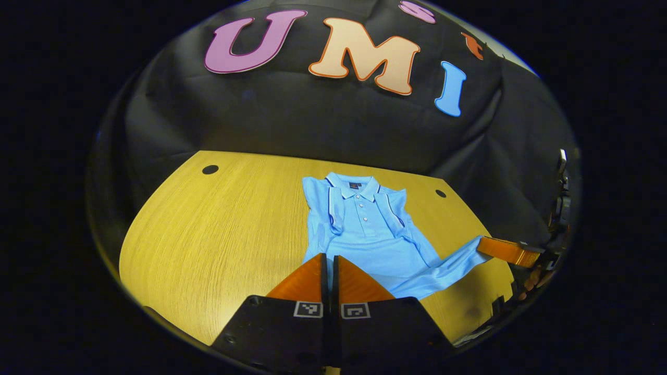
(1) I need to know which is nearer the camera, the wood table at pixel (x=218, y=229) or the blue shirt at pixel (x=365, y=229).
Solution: The wood table.
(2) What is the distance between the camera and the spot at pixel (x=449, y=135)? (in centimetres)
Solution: Approx. 54 cm.
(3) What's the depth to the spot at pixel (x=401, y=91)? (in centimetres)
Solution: Approx. 41 cm.
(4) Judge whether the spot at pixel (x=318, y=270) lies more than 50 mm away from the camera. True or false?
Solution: True.
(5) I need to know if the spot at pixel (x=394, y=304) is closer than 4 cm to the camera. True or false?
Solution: False.
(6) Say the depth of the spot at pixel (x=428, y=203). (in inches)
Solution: Approx. 19 in.
